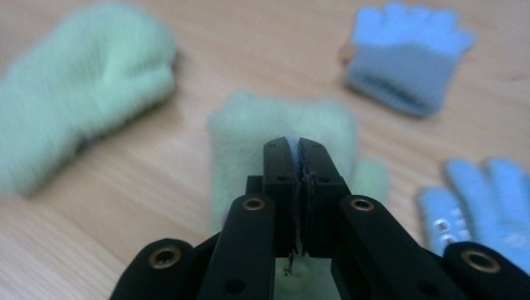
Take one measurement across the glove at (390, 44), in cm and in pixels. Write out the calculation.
Actual size ~ 7.4 cm
Opposite edges: (355, 27), (451, 74)
Size in pixels = sqrt((451 - 355)**2 + (74 - 27)**2) = 107 px
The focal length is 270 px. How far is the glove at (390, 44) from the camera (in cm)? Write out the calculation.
Distance = focal length * actual size / size in pixels = 270 * 7.4 / 107 = 18.7 cm
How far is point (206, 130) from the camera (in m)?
0.147
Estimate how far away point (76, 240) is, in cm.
11.1
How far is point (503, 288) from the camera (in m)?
0.047
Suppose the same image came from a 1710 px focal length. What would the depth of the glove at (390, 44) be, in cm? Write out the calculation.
Distance = focal length * actual size / size in pixels = 1710 * 7.4 / 107 = 118.3 cm
